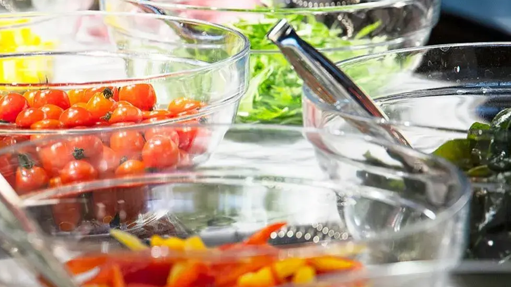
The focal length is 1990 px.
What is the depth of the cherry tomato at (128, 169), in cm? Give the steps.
Opposite edges: (114, 172), (145, 168)
Actual size: about 2.2 cm
Apparent size = sqrt((145 - 114)^2 + (172 - 168)^2) = 31 px
Distance = focal length * actual size / apparent size = 1990 * 2.2 / 31 = 141.2 cm
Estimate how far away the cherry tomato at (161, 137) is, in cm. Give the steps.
Opposite edges: (143, 133), (179, 138)
Actual size: about 2.5 cm
Apparent size = sqrt((179 - 143)^2 + (138 - 133)^2) = 36 px
Distance = focal length * actual size / apparent size = 1990 * 2.5 / 36 = 138.2 cm
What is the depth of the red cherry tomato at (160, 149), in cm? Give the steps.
Opposite edges: (141, 153), (180, 153)
Actual size: about 2.7 cm
Apparent size = 180 - 141 = 39 px
Distance = focal length * actual size / apparent size = 1990 * 2.7 / 39 = 137.8 cm
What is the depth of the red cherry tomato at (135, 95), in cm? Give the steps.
Opposite edges: (118, 97), (156, 97)
Actual size: about 2.9 cm
Apparent size = 156 - 118 = 38 px
Distance = focal length * actual size / apparent size = 1990 * 2.9 / 38 = 151.9 cm
